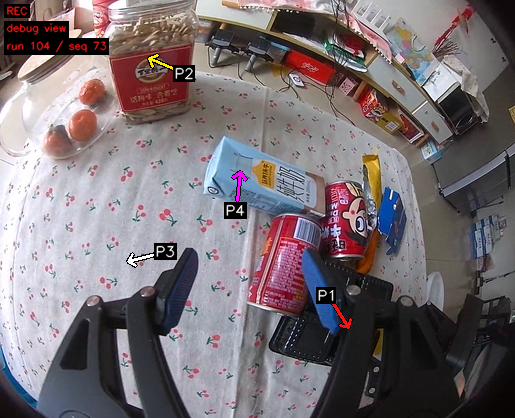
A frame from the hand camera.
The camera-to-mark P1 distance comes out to 0.054 m.
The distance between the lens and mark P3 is 0.148 m.
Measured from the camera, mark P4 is 0.160 m away.
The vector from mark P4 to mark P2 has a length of 0.134 m.
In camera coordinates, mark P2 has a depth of 0.123 m.
